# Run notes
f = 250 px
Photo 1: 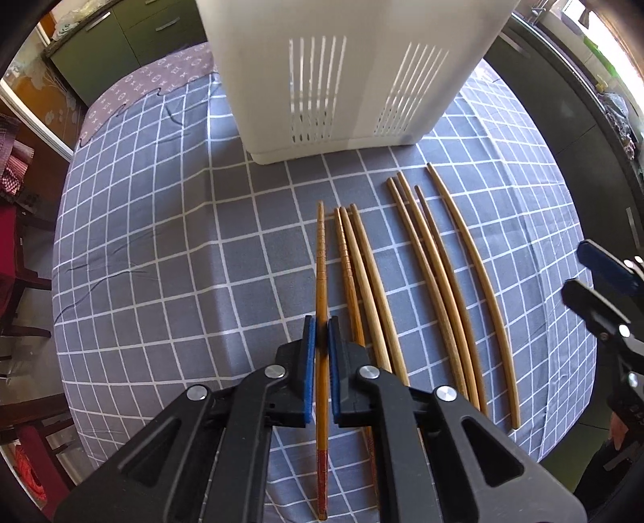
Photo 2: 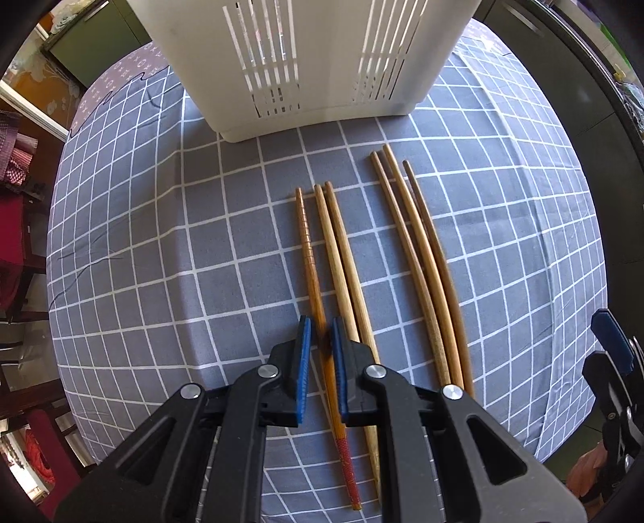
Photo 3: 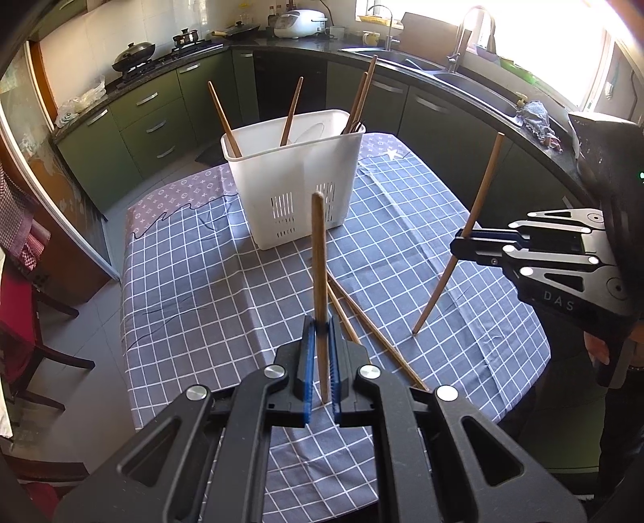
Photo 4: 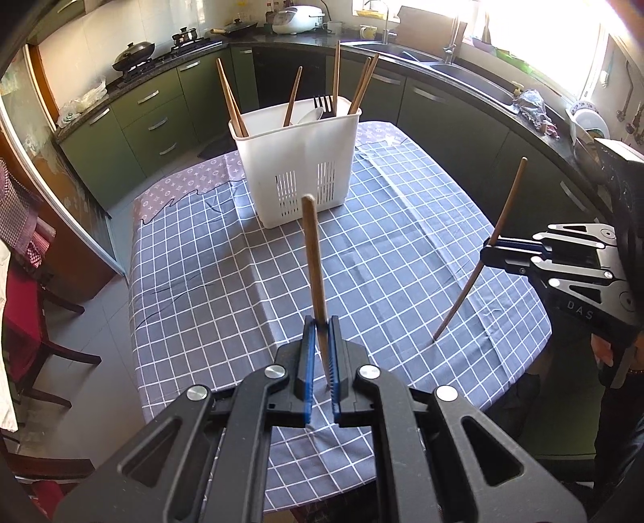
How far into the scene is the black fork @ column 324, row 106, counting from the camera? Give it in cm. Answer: 26.7
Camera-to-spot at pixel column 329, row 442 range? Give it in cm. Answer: 21.5
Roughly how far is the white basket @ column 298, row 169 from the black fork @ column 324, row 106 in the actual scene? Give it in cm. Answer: 9.4
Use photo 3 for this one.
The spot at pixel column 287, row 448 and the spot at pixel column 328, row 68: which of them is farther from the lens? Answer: spot at pixel column 328, row 68
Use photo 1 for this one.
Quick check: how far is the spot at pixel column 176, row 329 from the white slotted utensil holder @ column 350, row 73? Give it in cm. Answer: 17.4
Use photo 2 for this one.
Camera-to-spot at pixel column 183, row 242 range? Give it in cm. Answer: 13.3
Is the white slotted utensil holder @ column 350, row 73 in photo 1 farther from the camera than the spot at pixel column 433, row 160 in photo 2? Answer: no
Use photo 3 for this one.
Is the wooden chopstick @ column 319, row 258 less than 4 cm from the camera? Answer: no
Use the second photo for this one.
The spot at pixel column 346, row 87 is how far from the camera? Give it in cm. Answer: 10.5
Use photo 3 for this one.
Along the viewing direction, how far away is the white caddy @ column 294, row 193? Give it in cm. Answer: 26.5
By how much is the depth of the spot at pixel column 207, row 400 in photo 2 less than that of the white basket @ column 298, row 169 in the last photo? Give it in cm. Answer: 21.4
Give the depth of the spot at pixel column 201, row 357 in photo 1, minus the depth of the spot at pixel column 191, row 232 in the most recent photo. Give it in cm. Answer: -22.0
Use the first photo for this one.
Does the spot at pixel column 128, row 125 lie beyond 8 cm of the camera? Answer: yes
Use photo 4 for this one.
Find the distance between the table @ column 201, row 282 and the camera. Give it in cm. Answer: 31.0
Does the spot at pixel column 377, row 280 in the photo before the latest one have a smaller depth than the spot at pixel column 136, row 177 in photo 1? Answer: no
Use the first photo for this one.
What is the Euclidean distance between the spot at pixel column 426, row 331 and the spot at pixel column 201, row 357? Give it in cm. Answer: 14.3
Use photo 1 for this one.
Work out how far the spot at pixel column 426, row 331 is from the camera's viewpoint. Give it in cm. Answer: 14.4
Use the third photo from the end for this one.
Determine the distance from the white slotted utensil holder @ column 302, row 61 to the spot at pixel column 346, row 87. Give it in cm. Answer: 3.2
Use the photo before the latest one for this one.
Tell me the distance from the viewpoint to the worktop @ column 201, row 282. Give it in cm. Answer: 30.9
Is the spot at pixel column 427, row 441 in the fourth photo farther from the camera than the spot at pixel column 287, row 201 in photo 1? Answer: no
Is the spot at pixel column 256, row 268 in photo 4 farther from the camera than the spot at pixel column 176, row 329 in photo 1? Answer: yes
